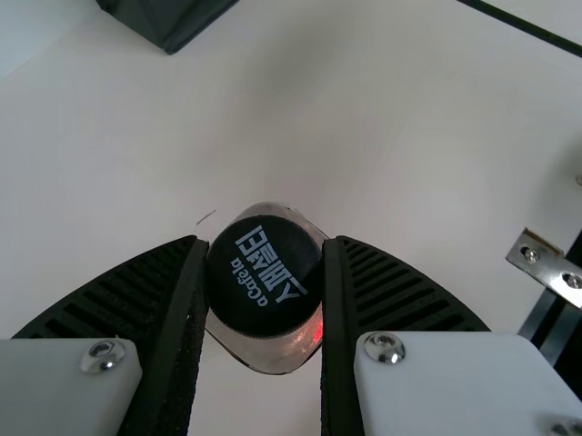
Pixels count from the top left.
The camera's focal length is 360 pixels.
How far into the scene is point (416, 30), counting from the camera, in cm? Answer in a sentence.
The camera depth at point (416, 30) is 42.2 centimeters.

Can you tell if the black cap seen at (263, 303) is closer to the camera than point (125, 348)?
no

Point (80, 301) or point (495, 254): which one is nearer the camera? Answer in a sentence.
Measured from the camera, the closer of point (80, 301) and point (495, 254) is point (80, 301).

How far does point (496, 48) lie from the point of view of this shot, in cm? Answer in a sentence.
Seen from the camera, point (496, 48) lies at a depth of 40.6 centimeters.

What depth would a depth sensor at the camera report for point (20, 23), in cm? Answer in a sentence.
In this image, the depth of point (20, 23) is roughly 40.5 centimeters.

I want to know how far point (364, 63) is from the camera. Answer in cm. Answer in a sentence.
Point (364, 63) appears at a camera distance of 40.7 centimeters.

how far is the black cap seen at (263, 303) from point (125, 348) in real life
Answer in cm. Answer in a sentence.
The distance of point (125, 348) from the black cap seen at (263, 303) is about 5.1 centimeters.

Checking: how far is point (20, 23) from point (416, 30), in cm? Answer in a sentence.
distance from point (20, 23) to point (416, 30) is roughly 46.2 centimeters

